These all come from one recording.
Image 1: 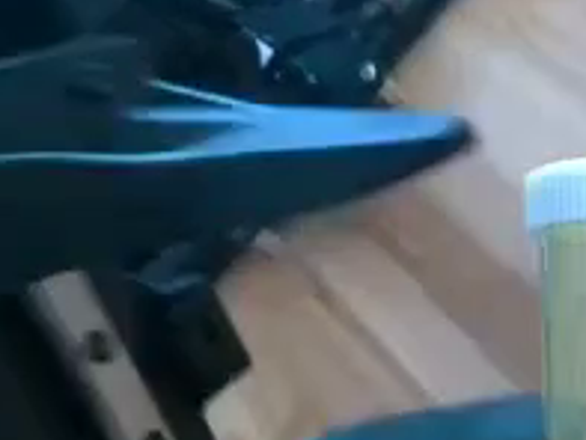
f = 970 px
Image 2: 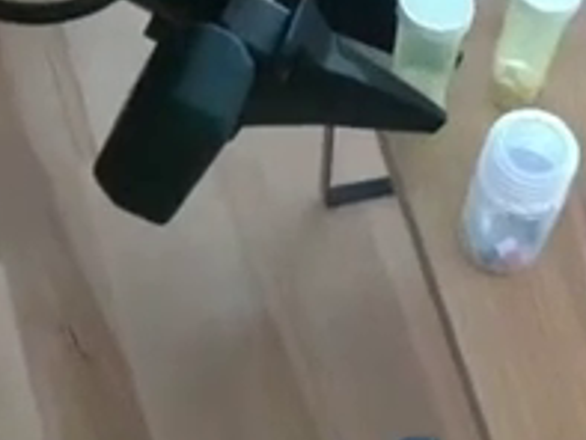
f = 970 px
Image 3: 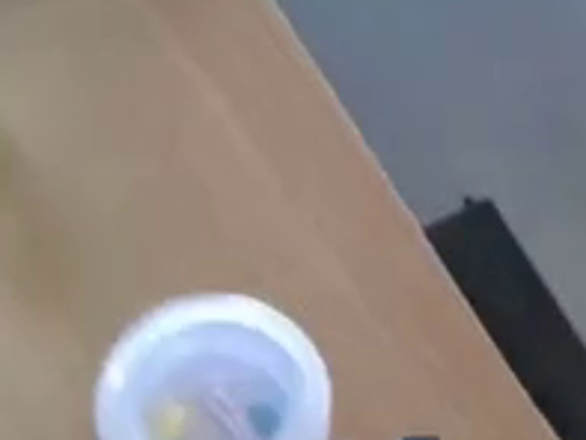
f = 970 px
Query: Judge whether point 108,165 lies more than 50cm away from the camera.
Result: No.
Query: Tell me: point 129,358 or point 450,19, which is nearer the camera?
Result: point 129,358
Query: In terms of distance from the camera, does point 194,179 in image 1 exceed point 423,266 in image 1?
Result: No.
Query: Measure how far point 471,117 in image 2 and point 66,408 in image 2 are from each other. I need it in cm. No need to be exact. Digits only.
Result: 24
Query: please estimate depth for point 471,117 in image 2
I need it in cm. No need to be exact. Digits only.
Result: 40
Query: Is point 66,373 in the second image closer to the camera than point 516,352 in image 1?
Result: No.
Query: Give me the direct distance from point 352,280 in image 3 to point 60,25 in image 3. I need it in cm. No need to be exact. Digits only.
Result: 8
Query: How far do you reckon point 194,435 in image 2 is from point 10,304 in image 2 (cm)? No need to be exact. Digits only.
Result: 11
